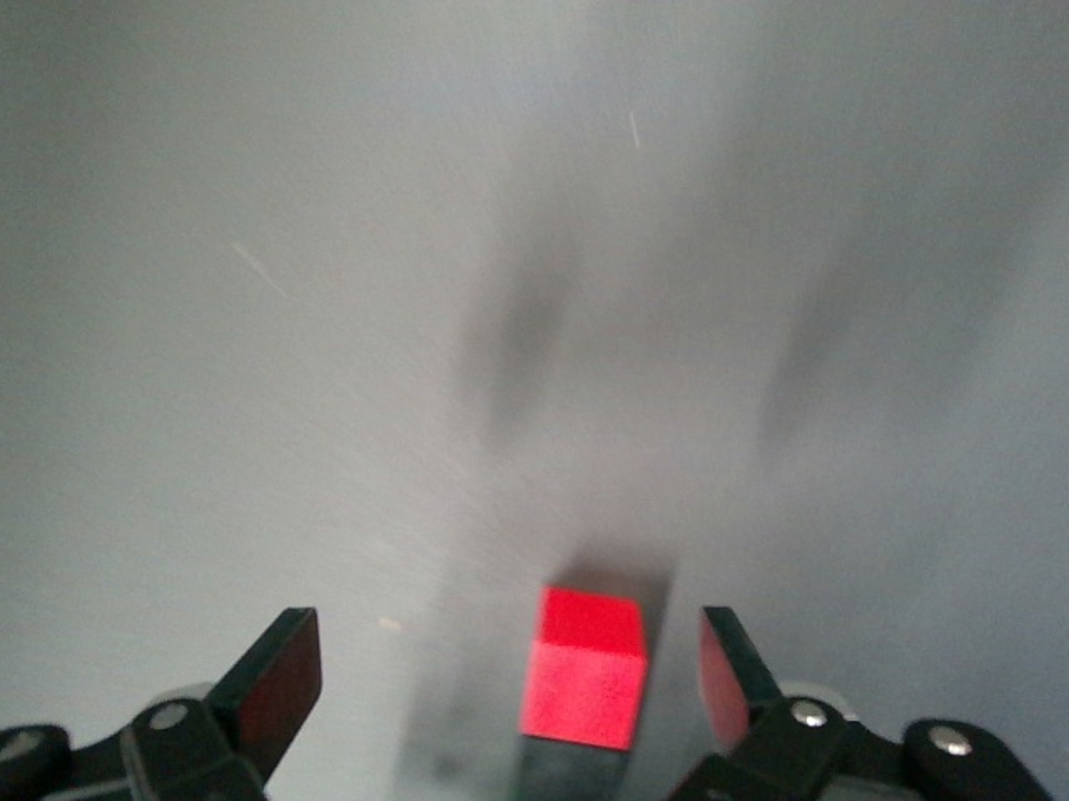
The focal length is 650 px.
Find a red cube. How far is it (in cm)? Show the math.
Location: (588, 651)
Opposite edges: (575, 741), (599, 596)
Size in the image = sqrt((599 - 575)^2 + (741 - 596)^2) = 147 px
Physical size: about 4.6 cm
Depth = focal length * physical size / size in the image = 650 * 4.6 / 147 = 20.3 cm
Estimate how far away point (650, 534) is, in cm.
22.3
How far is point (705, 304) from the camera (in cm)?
20.6
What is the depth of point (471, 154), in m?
0.202
